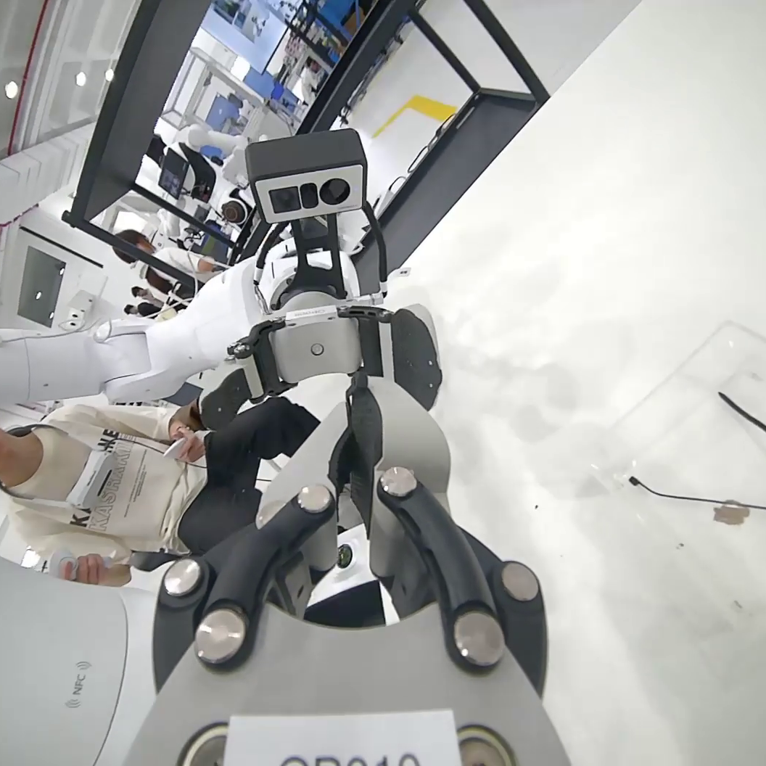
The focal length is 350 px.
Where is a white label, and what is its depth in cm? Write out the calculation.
Position in the image: (423, 738)
Edge pixels: (228, 738), (456, 738)
Span in the image = 456 − 228 = 228 px
Actual span ≈ 3.3 cm
Depth = focal length × actual span / span in the image = 350 × 3.3 / 228 = 5.1 cm
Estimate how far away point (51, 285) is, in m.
3.041
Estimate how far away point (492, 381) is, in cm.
29.2
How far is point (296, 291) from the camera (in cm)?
27.3
